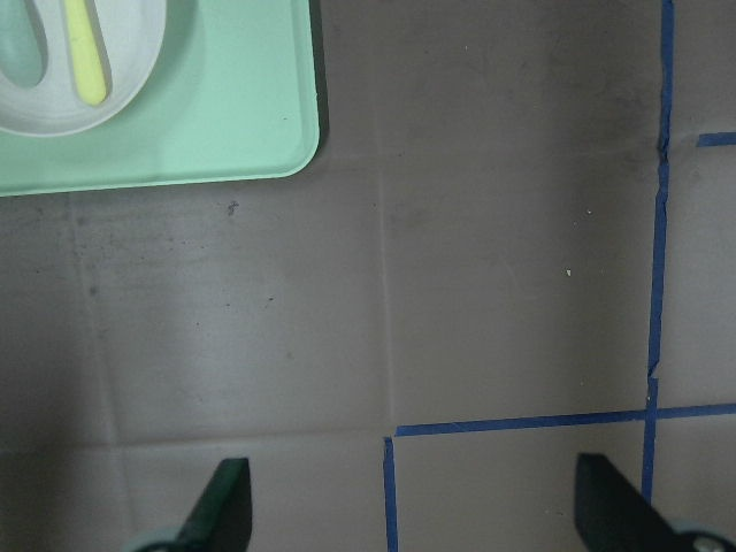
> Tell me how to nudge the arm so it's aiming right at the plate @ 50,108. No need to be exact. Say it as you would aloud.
left: twenty-six centimetres, up: sixteen centimetres
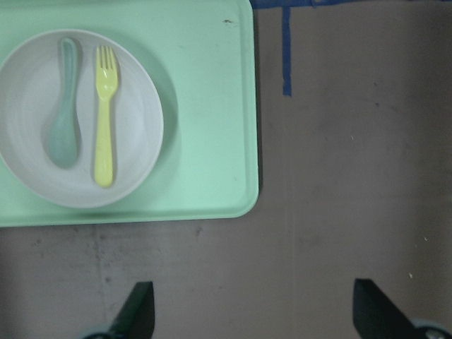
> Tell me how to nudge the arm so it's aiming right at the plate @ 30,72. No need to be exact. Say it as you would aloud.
left: twenty-four centimetres, up: fifteen centimetres
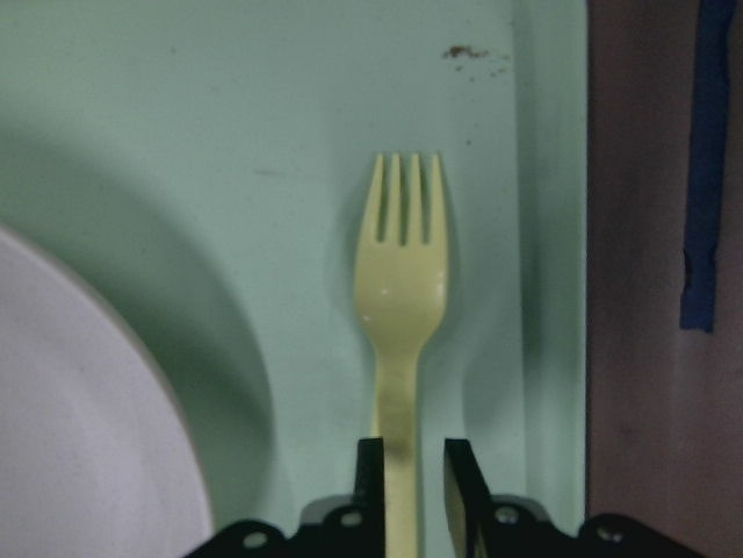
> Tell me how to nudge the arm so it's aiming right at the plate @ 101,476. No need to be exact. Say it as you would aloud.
left: ten centimetres, down: zero centimetres
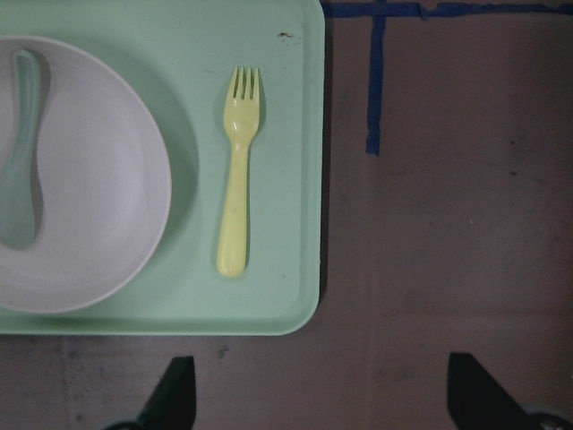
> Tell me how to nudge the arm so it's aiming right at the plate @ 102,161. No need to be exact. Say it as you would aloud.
left: fifteen centimetres, up: eight centimetres
